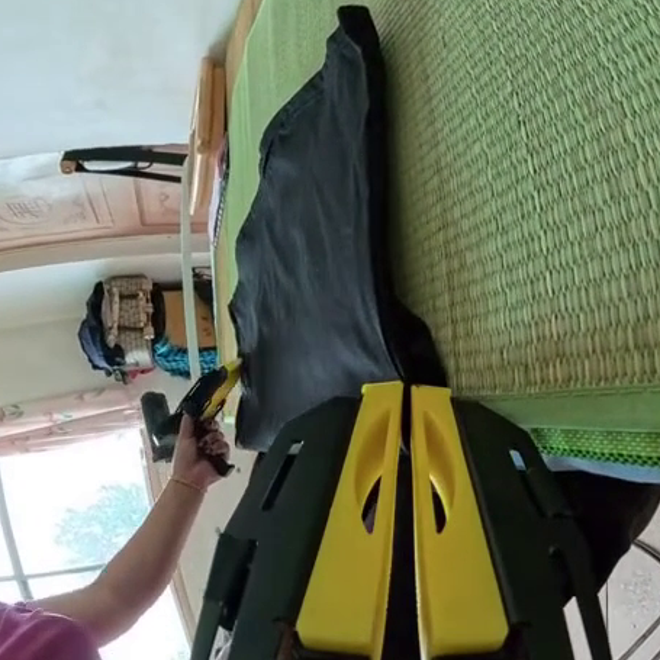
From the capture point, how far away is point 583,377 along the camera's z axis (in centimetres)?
13.2

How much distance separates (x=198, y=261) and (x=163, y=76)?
6.175 feet

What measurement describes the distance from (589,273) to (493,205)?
6.9cm

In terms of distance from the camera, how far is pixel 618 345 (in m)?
0.117

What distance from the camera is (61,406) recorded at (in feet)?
11.512

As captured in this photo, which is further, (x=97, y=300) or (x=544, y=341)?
(x=97, y=300)

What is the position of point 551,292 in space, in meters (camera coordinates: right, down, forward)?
(0.089, -0.018, 0.150)

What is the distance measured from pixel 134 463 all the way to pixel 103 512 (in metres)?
0.660

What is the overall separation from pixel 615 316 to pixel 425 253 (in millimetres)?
138

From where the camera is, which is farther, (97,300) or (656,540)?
(97,300)

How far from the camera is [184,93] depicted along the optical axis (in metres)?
1.458

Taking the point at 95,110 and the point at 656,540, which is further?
the point at 95,110

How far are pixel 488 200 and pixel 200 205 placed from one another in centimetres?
146.4

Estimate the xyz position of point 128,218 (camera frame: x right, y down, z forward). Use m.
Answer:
(-1.355, -0.765, 2.569)

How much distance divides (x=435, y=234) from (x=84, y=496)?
15.212 ft

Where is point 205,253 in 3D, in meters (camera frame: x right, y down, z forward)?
(-0.933, -0.580, 2.998)

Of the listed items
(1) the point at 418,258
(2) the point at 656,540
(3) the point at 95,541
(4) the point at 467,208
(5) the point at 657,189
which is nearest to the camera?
(5) the point at 657,189

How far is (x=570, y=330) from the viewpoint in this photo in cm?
13.9

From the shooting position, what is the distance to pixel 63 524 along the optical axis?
3.534 m

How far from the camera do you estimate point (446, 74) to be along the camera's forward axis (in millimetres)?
223

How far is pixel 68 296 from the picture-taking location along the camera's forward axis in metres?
3.241

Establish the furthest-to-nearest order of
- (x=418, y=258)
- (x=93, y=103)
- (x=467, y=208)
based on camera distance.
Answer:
(x=93, y=103), (x=418, y=258), (x=467, y=208)

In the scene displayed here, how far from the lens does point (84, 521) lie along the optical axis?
142.37 inches
